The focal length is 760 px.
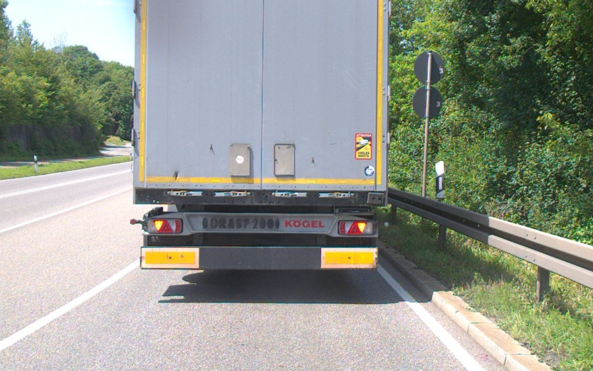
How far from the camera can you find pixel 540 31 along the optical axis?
1407 cm

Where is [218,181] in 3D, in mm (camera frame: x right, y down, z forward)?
(-763, -43, 7469)

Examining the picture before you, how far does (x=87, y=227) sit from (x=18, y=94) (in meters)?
60.4

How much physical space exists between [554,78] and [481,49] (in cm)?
142

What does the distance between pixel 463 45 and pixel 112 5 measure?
11038mm

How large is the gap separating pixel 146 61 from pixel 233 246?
2343 millimetres

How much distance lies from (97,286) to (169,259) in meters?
1.33

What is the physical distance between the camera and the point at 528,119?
1508 cm

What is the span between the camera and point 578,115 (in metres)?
13.7

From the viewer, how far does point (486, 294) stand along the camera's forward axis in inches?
297

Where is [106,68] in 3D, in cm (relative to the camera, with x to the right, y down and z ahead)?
(-188, -111, 747)

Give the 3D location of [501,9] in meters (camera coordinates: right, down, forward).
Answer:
(3.79, -3.10, 13.90)

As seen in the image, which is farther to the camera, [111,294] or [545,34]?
[545,34]

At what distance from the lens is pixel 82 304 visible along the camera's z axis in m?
7.55

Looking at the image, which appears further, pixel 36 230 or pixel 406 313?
pixel 36 230

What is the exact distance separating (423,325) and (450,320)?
269mm

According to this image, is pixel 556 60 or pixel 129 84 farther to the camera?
pixel 556 60

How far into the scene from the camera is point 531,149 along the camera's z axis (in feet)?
48.4

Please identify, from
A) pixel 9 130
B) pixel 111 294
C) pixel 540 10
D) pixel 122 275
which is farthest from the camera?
pixel 9 130

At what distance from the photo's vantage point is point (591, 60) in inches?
469

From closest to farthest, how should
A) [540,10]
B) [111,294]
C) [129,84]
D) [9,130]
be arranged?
[129,84] < [111,294] < [540,10] < [9,130]

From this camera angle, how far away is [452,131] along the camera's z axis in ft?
65.4

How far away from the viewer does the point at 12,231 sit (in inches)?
544
